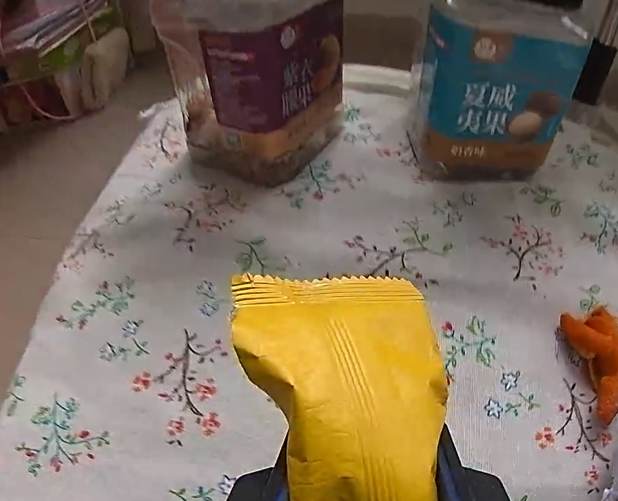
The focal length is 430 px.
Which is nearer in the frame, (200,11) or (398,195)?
(200,11)

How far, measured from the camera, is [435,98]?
0.820 feet

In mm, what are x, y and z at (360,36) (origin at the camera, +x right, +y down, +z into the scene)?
(118, -589, 1079)

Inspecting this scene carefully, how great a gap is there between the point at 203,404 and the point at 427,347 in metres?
0.13

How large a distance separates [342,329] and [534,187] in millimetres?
239

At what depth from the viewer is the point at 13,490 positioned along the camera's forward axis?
0.537 ft

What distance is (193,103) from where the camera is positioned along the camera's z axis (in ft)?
0.90

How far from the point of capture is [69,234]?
2.259ft

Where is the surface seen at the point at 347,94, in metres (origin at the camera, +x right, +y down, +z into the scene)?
(0.030, -0.136, 0.359)

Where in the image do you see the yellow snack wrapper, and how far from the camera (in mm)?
(356, 430), 87 mm

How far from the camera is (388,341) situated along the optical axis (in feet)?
0.35

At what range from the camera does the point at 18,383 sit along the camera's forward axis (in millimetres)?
206

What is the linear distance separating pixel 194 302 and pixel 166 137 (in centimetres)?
17.3

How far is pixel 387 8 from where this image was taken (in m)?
1.01

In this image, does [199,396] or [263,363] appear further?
[199,396]

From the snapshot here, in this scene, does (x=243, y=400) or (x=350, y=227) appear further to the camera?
(x=350, y=227)

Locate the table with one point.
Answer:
[110, 262]

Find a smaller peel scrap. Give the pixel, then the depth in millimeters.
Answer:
(600,353), 181 millimeters

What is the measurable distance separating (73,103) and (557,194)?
1071 millimetres

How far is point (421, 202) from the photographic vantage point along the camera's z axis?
0.897ft
